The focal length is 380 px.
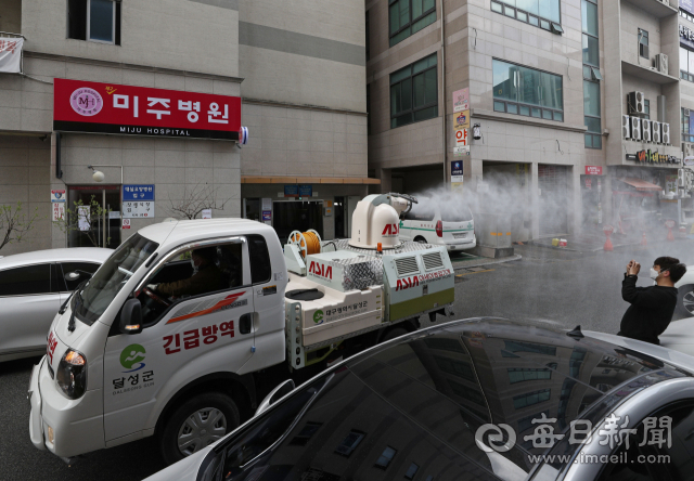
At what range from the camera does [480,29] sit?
51.8ft

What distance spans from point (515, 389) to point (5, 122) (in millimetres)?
14025

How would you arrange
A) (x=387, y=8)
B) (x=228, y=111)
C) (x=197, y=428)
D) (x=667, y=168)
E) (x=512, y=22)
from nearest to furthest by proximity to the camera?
(x=197, y=428), (x=228, y=111), (x=512, y=22), (x=387, y=8), (x=667, y=168)

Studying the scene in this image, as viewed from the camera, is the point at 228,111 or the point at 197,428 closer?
the point at 197,428

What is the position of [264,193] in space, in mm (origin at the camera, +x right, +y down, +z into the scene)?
(-3589, -2041, 16344)

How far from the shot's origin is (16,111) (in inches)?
417

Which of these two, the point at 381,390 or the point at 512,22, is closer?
the point at 381,390

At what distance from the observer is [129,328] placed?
9.23ft

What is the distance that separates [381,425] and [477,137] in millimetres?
15354

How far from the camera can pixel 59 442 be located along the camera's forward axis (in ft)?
8.80

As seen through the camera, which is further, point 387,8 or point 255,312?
point 387,8

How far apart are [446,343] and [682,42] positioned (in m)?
35.6

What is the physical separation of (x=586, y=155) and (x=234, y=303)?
22915 millimetres

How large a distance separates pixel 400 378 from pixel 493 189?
17.2m

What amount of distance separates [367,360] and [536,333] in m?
1.17

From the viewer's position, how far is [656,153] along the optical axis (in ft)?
77.0

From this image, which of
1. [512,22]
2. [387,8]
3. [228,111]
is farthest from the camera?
[387,8]

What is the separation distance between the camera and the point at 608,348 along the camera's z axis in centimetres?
226

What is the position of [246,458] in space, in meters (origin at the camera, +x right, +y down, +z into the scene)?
(-0.53, 1.16, 2.00)

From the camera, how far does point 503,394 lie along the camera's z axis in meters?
1.90

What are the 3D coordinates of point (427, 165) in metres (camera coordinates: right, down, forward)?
(3.91, -3.65, 18.30)

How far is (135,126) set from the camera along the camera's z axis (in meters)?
11.7

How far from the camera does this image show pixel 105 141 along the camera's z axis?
38.0ft
